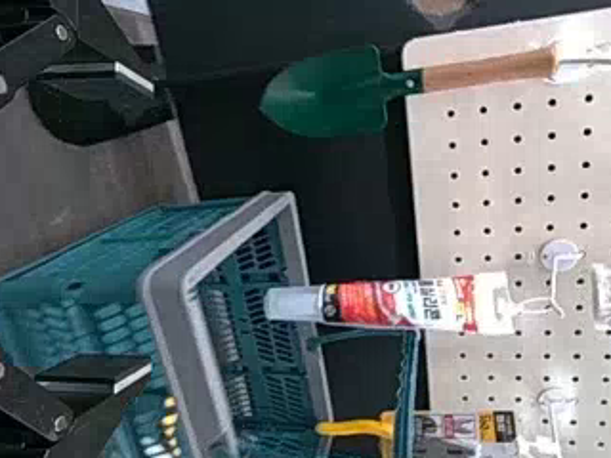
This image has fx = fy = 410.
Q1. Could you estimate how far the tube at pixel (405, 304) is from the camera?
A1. 34.0 centimeters

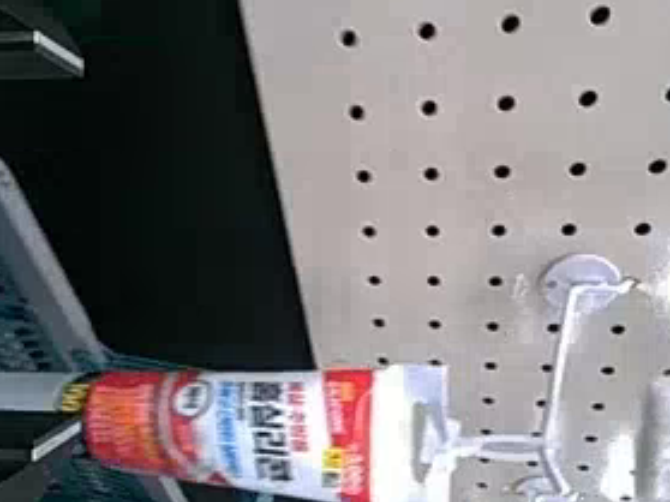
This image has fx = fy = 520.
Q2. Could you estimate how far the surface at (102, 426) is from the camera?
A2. 20.3 centimeters

